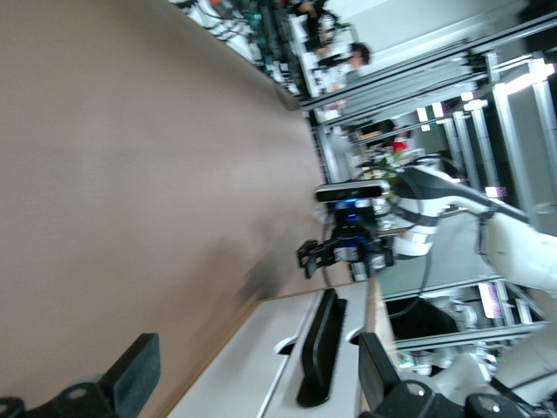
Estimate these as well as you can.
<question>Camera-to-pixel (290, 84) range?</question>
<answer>138.5 centimeters.</answer>
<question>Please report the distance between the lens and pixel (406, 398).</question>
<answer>10.0 centimeters.</answer>
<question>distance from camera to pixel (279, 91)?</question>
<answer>124.9 centimeters.</answer>
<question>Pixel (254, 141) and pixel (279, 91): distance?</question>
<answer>51.7 centimeters.</answer>
